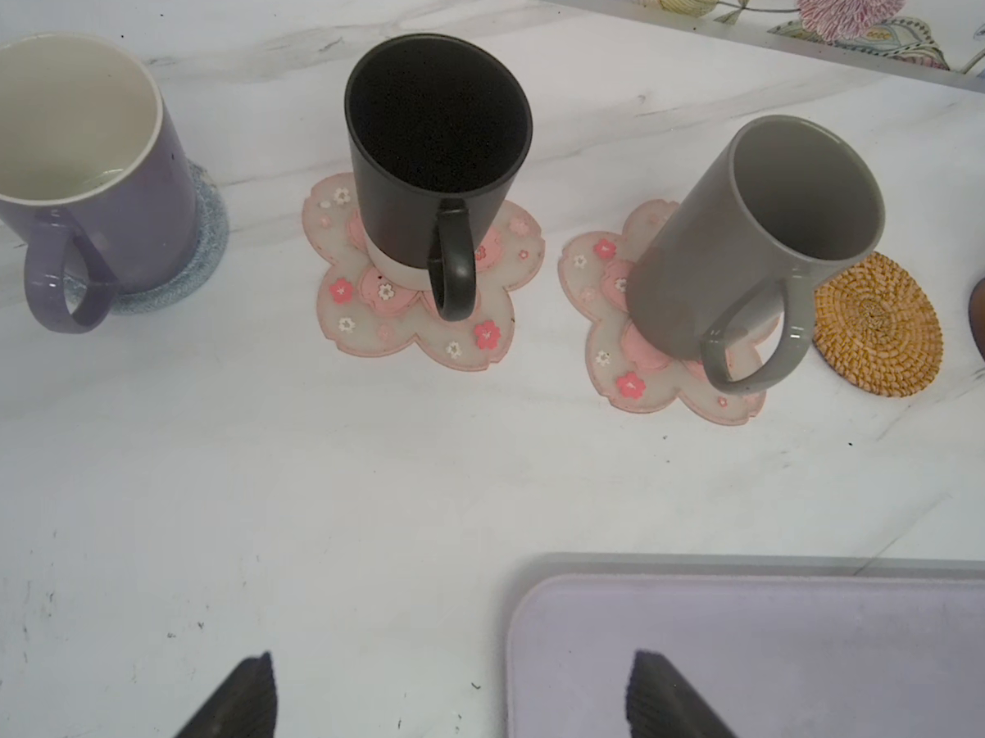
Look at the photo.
Query: quick check: the grey-blue knitted coaster seen at (x=197, y=271) or the grey mug seen at (x=744, y=271) closer to cam?
Result: The grey mug.
Query: What depth would a depth sensor at the camera report for the pink flower coaster seen at (x=378, y=315)? Roughly is fine.
Result: 33 cm.
Query: What gripper opening do I need for the grey mug seen at (x=744, y=271)? Roughly is fine.
Result: 7 cm.
